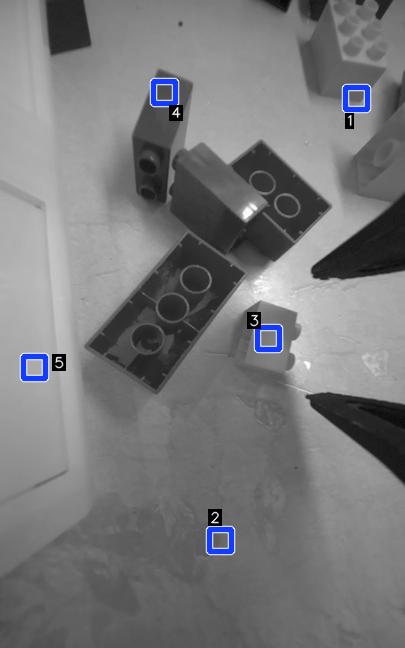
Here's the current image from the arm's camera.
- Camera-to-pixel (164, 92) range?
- 3.9 inches
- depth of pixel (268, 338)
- 4.3 inches
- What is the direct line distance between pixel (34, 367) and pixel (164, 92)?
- 4.9 inches
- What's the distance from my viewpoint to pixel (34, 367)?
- 2.8 inches
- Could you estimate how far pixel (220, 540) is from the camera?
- 4.2 inches
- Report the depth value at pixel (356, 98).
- 6.3 inches
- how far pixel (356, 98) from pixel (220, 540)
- 11.2 inches
